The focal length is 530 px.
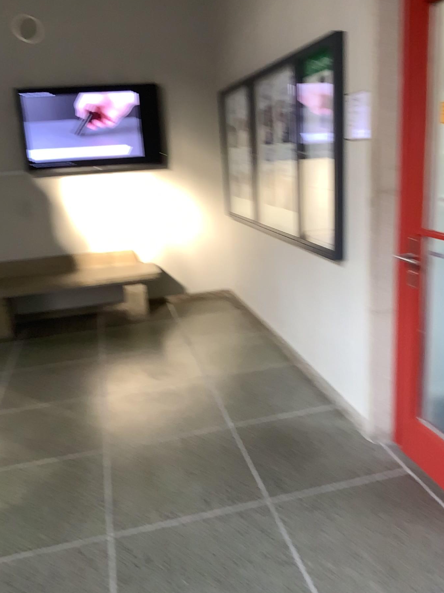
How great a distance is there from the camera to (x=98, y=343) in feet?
14.6

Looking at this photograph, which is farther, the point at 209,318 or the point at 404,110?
the point at 209,318

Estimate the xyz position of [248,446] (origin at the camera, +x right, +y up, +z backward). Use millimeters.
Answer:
(140, -781, -2754)

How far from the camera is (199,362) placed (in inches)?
154

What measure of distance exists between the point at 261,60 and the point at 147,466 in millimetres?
2830

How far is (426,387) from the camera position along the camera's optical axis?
238 cm

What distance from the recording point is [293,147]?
10.8 feet

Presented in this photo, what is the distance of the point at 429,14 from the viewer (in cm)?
208

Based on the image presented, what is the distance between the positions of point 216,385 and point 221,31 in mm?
3366

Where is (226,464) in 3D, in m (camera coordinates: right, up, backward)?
(0.02, -0.83, -2.62)

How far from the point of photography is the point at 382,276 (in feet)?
8.18

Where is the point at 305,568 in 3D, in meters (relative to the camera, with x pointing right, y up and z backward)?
(0.31, -1.00, -1.96)

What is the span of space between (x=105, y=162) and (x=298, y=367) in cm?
268

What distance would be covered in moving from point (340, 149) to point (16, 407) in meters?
2.50

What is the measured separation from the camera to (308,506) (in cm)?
228

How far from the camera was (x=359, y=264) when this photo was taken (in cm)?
268

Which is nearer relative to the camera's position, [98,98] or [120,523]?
[120,523]

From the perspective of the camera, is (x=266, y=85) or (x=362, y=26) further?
(x=266, y=85)

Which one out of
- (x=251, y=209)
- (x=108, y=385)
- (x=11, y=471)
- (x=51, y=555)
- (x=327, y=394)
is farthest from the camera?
(x=251, y=209)

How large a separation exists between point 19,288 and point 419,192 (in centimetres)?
365

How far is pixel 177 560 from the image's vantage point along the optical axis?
6.68ft

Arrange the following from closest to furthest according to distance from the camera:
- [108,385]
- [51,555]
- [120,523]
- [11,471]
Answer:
[51,555]
[120,523]
[11,471]
[108,385]

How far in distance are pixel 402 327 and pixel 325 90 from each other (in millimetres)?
1320
